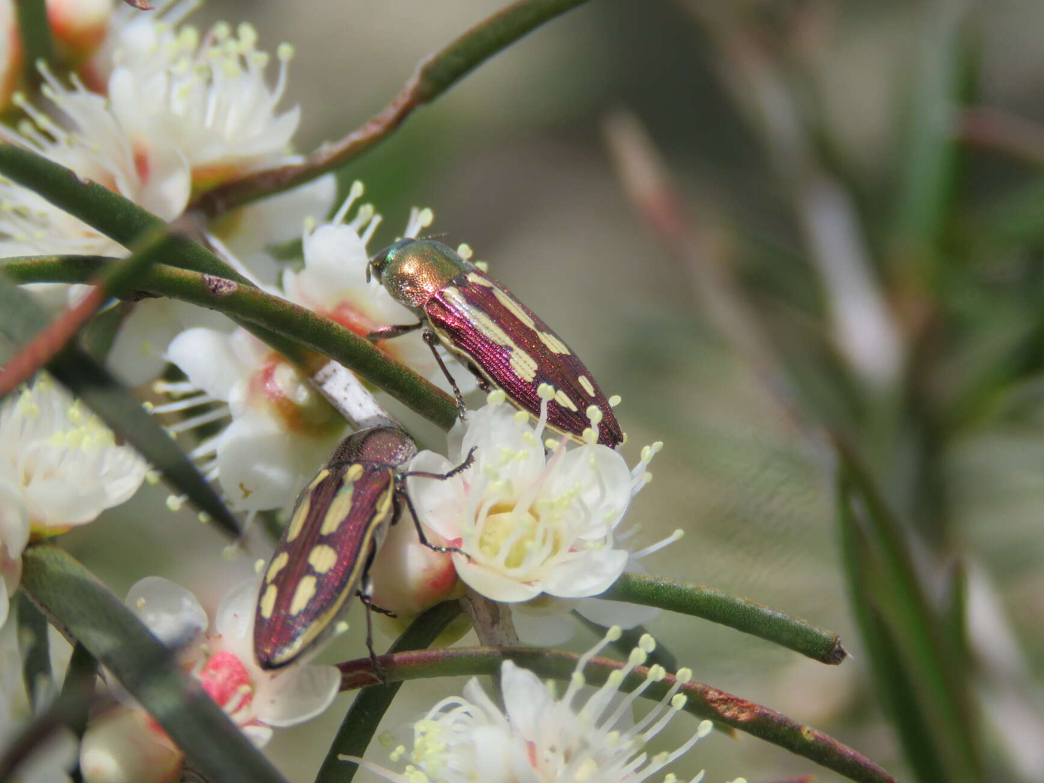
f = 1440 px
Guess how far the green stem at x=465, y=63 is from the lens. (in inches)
2.2 inches

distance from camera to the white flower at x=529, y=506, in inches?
2.0 inches

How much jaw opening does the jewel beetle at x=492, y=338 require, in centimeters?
0.4 centimeters

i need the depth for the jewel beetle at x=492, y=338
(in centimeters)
5.6 centimeters

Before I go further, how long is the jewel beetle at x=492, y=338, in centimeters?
1.2 centimeters

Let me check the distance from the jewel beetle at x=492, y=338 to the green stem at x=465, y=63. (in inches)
0.4 inches

